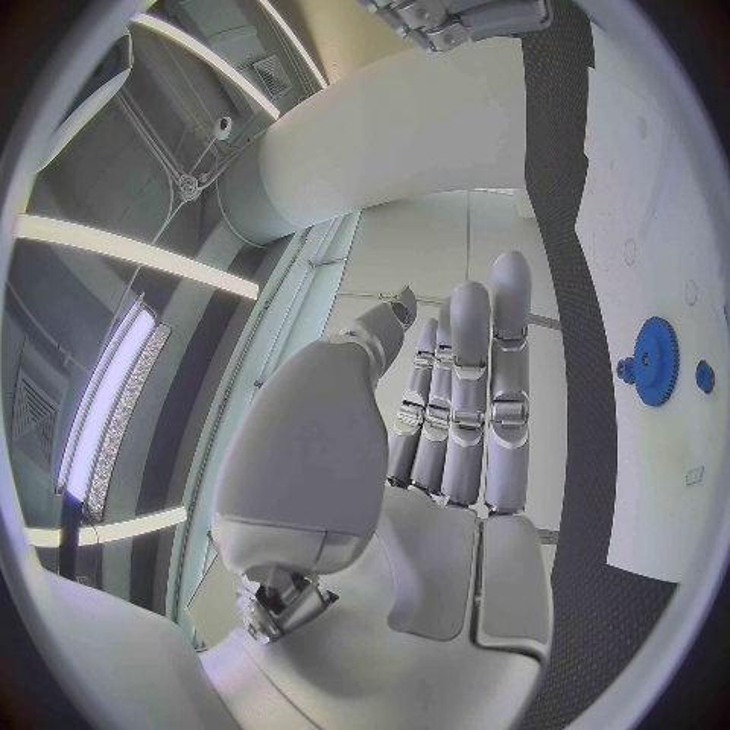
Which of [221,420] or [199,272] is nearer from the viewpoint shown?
[199,272]

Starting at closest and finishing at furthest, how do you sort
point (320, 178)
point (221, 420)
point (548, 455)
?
point (548, 455)
point (320, 178)
point (221, 420)

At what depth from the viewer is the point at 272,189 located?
1323 mm

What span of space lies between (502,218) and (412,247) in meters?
0.807

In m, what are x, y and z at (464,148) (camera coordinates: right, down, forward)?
(0.481, -0.876, 0.752)

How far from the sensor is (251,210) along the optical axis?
59.86 inches

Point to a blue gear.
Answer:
(656, 361)

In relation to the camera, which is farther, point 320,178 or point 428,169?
point 320,178

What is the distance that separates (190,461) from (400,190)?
2.291 m

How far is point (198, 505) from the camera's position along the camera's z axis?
1.330 metres

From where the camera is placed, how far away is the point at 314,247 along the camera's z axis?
2.034m

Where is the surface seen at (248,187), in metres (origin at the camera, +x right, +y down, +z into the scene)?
(-1.022, -1.233, 1.356)

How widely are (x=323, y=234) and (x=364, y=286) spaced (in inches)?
38.40

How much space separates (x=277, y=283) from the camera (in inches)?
71.02

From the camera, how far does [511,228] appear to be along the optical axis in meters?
1.276

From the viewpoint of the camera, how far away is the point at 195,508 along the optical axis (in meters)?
1.311

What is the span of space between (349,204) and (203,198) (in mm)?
1859

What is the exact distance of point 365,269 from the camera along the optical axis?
5.320ft
